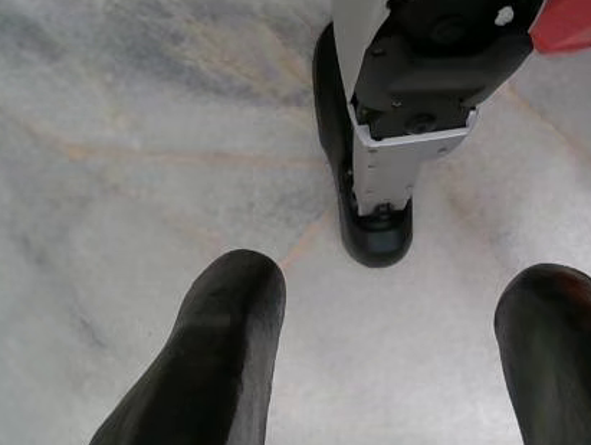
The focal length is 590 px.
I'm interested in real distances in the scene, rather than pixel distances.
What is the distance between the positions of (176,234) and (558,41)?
0.356 meters

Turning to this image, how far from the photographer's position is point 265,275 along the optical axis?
5.19 inches

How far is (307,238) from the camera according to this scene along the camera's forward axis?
0.519 m

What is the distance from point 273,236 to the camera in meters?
0.519

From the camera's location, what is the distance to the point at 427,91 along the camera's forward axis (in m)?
0.239

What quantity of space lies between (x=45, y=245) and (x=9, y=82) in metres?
0.136

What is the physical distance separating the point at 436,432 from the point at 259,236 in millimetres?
250

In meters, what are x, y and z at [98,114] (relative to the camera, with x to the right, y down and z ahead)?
(-0.163, -0.089, 0.510)

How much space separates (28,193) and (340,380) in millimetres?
317

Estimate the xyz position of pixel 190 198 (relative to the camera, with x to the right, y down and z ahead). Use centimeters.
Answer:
(-9.0, -2.1, 51.6)

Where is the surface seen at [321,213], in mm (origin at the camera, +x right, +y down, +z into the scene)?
(23, -7, 516)

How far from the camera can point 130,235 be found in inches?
20.54

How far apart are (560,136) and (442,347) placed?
218 millimetres

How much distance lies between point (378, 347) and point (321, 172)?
16.9cm

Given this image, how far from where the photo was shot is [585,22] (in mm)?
413

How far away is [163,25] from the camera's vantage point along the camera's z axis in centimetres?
49.8

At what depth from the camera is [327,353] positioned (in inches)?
20.94

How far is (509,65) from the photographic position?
0.741ft
